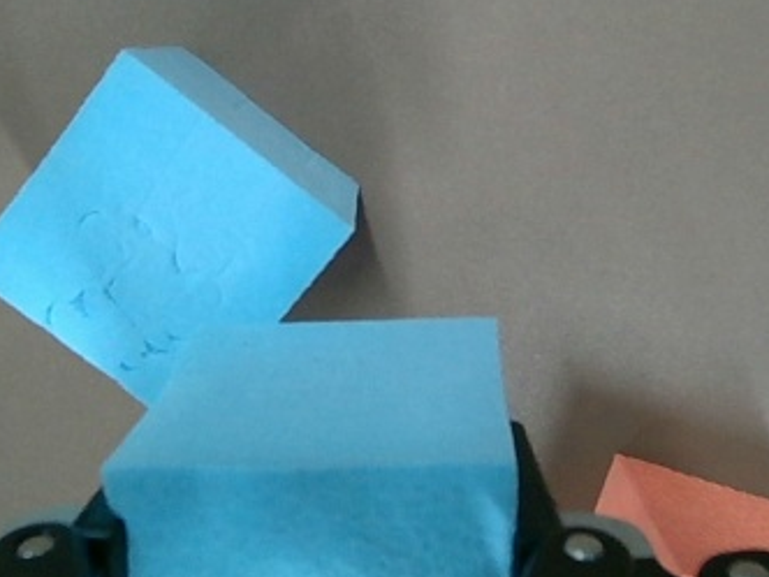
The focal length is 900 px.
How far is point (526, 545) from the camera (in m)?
0.12
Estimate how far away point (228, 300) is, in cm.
19.0
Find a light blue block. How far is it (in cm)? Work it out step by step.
Position in the image: (316, 490)
Opposite edges: (127, 520), (516, 509)
Size in the image = sqrt((516 - 127)^2 + (520 - 509)^2) = 389 px
True size ≈ 5.3 cm
Depth = focal length * true size / size in the image = 900 * 5.3 / 389 = 12.3 cm
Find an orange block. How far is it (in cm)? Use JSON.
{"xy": [696, 520], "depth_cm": 23.0}
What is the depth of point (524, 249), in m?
0.25
